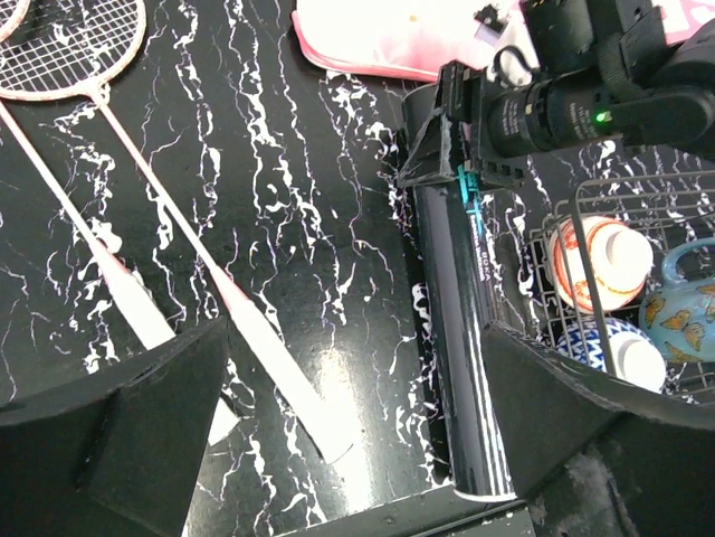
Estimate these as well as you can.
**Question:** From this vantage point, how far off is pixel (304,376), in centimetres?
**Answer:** Depth: 39.9 cm.

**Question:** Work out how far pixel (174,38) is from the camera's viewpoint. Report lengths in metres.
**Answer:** Approximately 0.460 m.

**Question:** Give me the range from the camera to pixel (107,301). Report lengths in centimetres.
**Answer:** I'd estimate 39.1 cm.

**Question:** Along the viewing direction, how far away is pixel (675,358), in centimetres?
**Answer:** Close to 47.8 cm.

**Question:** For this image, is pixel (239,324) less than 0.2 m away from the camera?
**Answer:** no

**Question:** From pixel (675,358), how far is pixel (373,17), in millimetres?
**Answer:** About 512 mm.

